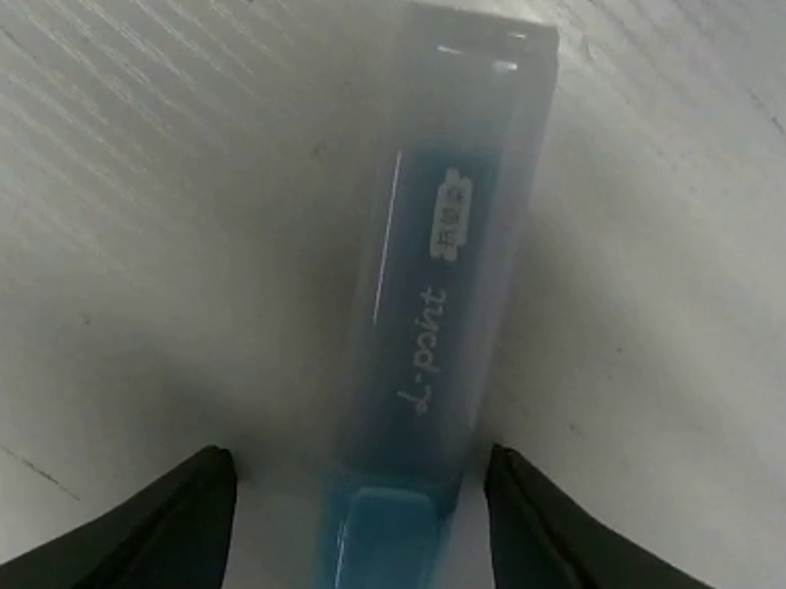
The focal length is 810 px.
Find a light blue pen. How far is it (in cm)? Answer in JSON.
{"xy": [472, 75], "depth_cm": 11.9}
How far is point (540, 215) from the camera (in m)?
0.128
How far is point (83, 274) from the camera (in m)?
0.133
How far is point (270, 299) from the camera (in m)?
0.134
